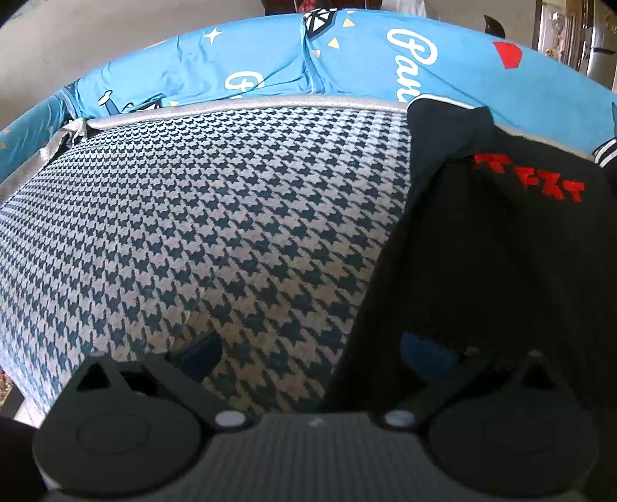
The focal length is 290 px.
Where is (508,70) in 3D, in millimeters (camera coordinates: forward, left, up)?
(306, -315, 319)

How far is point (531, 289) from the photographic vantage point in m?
0.170

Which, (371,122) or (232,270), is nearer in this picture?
(232,270)

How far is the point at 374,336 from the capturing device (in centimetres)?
15.6

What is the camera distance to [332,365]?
0.505ft

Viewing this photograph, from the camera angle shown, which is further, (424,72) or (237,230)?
(424,72)

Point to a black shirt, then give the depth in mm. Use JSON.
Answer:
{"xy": [501, 270], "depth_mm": 185}

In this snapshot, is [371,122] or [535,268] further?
[371,122]

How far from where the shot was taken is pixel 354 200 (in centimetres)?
25.3

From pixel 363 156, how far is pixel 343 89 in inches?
7.75

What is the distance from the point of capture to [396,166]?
0.282 meters

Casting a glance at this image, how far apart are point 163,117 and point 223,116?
0.524 feet

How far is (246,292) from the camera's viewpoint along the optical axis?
0.622 feet

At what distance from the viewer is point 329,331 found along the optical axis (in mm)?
169

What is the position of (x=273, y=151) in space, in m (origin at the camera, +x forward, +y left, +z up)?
(0.313, 0.048, 0.133)

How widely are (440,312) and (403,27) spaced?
0.438 metres

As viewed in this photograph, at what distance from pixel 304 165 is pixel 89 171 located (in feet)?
1.276

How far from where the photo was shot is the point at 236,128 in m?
0.367
